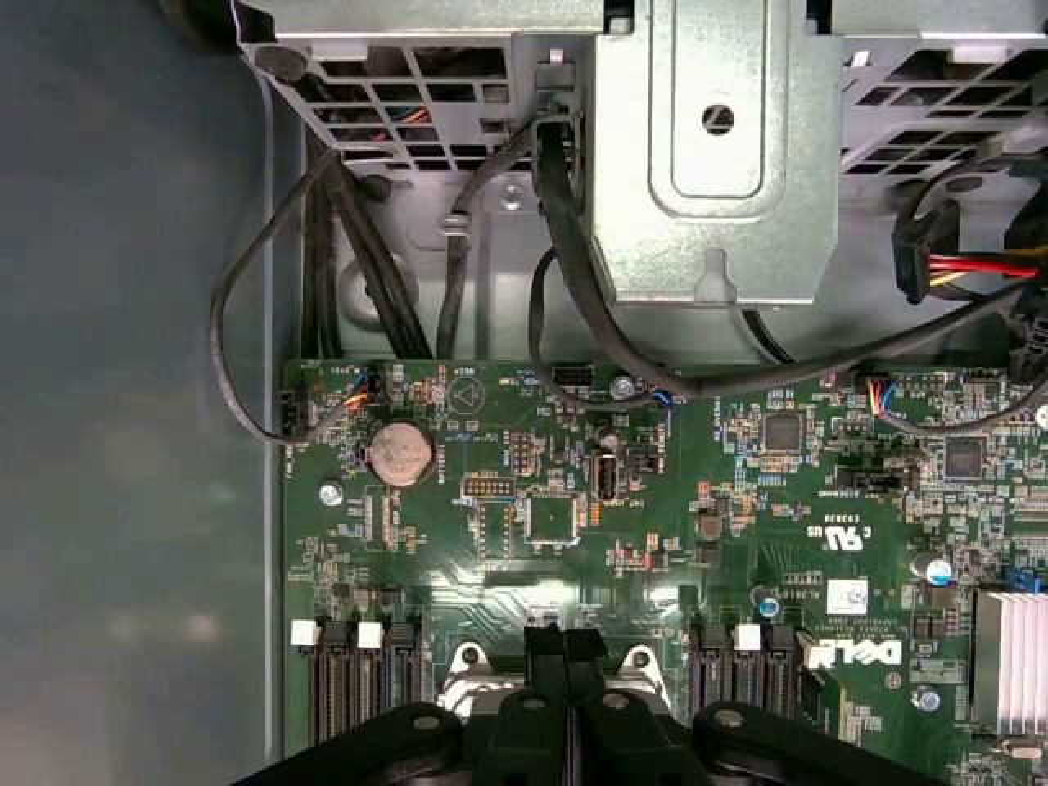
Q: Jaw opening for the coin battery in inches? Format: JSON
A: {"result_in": 0.8}
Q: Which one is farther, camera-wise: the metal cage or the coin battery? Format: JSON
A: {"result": "coin battery"}
